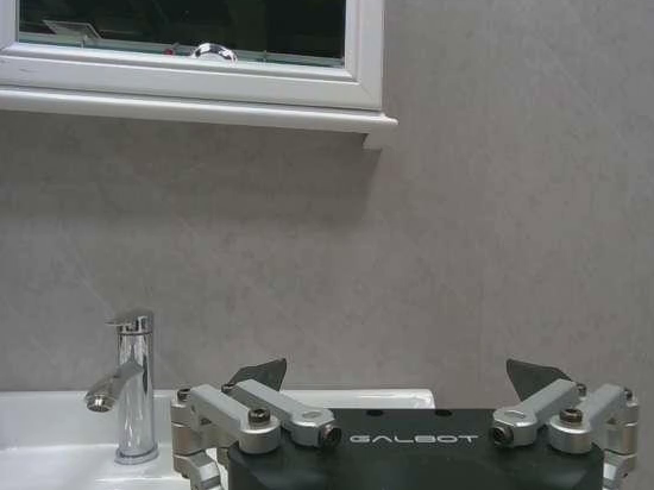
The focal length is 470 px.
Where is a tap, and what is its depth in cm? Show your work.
Position in the image: (133, 370)
Opposite edges: (117, 316), (122, 463)
Apparent size = √((122 - 117)² + (463 - 316)²) = 147 px
Real size ≈ 18.6 cm
Depth = focal length · real size / apparent size = 470 · 18.6 / 147 = 59.5 cm
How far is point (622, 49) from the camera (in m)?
0.724
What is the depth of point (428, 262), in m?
0.691
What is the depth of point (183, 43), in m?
0.571
